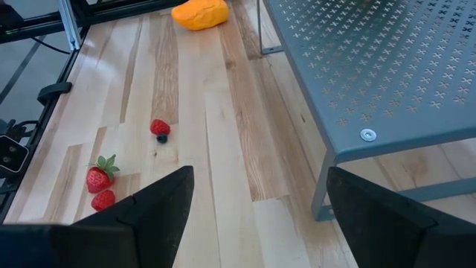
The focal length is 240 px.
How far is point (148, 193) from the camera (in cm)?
7.7
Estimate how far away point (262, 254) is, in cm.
23.9
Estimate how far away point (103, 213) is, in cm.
6.5
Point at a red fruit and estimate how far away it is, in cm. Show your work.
Location: (159, 126)
Endpoints: (150, 127), (169, 127)
Size in the image = 169 − 150 = 19 px
True size ≈ 2.7 cm
Depth = focal length × true size / size in the image = 240 × 2.7 / 19 = 34.1 cm
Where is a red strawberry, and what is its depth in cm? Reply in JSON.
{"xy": [103, 201], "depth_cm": 28.5}
